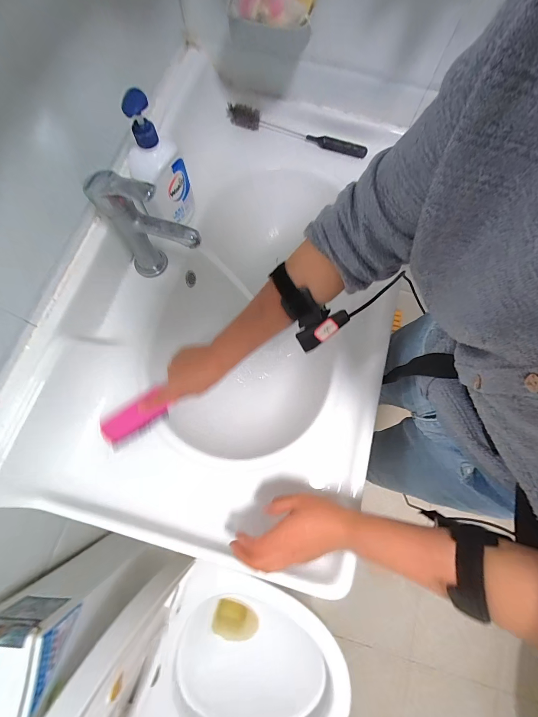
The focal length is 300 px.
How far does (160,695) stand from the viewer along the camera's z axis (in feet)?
2.406

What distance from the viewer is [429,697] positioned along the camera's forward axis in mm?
970

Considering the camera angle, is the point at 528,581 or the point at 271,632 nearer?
the point at 528,581

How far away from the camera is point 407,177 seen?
22.8 cm

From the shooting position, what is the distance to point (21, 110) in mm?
612

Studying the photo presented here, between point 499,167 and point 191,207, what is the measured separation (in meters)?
0.472

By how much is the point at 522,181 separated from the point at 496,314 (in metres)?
0.082

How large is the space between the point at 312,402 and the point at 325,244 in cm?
32.2

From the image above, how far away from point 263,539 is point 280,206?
1.975 feet

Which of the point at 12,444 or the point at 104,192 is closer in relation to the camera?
the point at 104,192

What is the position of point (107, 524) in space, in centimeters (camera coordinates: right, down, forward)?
(-21.2, 21.8, 38.9)

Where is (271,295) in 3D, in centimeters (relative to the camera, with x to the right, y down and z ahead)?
(0.3, -7.4, 34.9)

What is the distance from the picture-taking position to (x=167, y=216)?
1.663 ft

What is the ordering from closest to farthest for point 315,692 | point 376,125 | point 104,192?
point 104,192 → point 376,125 → point 315,692

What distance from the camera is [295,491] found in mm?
432

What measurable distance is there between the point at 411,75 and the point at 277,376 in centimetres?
58.6

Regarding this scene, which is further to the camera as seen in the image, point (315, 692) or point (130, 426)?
point (315, 692)

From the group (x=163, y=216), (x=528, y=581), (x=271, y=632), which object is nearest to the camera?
(x=528, y=581)

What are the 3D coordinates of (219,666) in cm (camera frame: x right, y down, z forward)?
(-13.4, 83.2, 79.7)

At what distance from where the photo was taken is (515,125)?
0.164 m

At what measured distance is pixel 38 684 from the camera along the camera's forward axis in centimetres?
38.5

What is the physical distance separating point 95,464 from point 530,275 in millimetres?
530

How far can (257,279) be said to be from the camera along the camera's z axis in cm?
65.6
